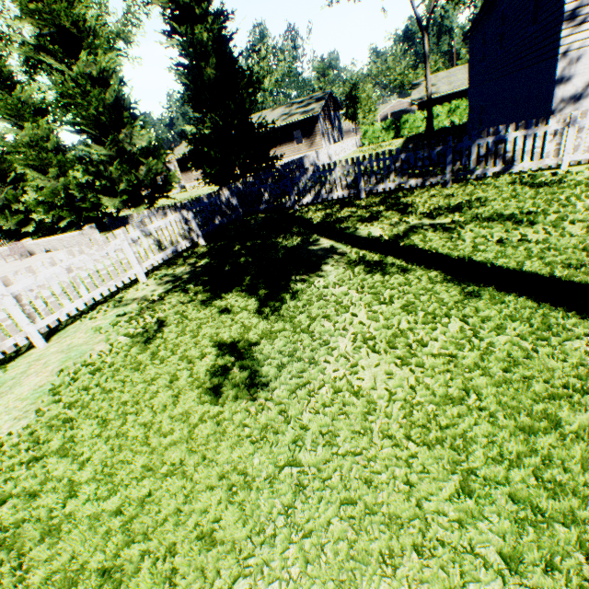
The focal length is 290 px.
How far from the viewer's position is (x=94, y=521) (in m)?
2.32

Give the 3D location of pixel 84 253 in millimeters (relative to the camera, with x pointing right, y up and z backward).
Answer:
(-4672, 910, -6543)

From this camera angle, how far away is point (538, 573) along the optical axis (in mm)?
1517

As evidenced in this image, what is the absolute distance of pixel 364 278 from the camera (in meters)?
4.76

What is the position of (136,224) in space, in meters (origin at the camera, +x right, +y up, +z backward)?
(-4.16, 1.85, -7.75)

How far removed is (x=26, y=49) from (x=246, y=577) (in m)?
21.7

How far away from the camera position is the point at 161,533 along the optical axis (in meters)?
2.11

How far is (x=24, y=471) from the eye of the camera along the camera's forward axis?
3.04m

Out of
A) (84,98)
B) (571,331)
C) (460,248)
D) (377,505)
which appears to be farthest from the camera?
(84,98)

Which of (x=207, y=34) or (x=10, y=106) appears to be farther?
(x=10, y=106)

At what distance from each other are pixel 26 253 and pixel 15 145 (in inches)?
255

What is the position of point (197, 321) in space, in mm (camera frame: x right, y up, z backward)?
(-1629, -456, -4941)

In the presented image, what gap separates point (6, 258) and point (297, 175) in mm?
22312

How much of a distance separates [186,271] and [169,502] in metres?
6.30

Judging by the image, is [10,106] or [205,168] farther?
[10,106]

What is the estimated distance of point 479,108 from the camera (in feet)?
62.3

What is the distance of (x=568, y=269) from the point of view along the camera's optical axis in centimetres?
366

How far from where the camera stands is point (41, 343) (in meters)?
5.69

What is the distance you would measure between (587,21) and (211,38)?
12.6m

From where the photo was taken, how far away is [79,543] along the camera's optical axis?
2.21 metres

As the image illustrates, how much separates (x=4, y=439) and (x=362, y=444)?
4.18 meters

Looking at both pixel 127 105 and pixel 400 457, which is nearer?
pixel 400 457

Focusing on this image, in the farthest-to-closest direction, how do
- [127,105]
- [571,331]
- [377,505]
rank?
1. [127,105]
2. [571,331]
3. [377,505]
